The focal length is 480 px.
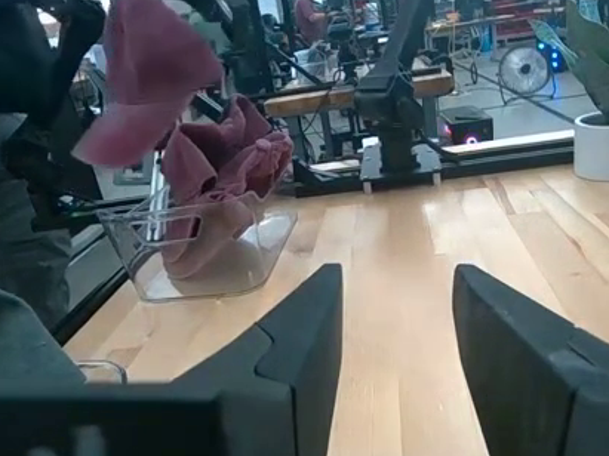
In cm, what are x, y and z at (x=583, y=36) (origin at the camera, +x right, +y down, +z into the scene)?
(34.4, -23.7, 55.5)

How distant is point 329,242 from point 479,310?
1.707ft

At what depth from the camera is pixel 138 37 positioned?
1.433 feet

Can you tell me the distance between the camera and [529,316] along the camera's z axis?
0.251 ft

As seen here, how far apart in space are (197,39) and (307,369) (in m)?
0.445

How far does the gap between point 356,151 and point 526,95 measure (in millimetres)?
3390

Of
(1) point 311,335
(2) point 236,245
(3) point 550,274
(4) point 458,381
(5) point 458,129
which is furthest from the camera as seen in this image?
(5) point 458,129

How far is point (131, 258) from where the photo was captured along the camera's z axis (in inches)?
21.32

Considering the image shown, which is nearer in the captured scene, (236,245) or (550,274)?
(550,274)

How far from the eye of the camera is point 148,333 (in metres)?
0.490

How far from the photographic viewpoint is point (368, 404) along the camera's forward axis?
332 mm

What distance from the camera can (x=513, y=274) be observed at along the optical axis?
0.445 meters

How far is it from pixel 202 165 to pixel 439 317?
10.84 inches

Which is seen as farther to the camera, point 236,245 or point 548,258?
point 236,245

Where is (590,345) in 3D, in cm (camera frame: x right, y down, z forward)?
(4.1, 1.7, 6.6)

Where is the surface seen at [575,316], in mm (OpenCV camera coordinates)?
(222, 73, 374)

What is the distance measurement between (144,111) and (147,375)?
23.4 centimetres

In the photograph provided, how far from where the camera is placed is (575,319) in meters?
0.370

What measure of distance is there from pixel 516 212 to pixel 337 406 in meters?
0.368

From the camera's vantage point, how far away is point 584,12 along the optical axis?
56.4 cm

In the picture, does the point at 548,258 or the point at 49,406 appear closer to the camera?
the point at 49,406

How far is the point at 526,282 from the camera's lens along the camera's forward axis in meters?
0.429

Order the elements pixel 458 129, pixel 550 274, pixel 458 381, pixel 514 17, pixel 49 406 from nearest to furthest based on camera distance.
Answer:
pixel 49 406, pixel 458 381, pixel 550 274, pixel 458 129, pixel 514 17
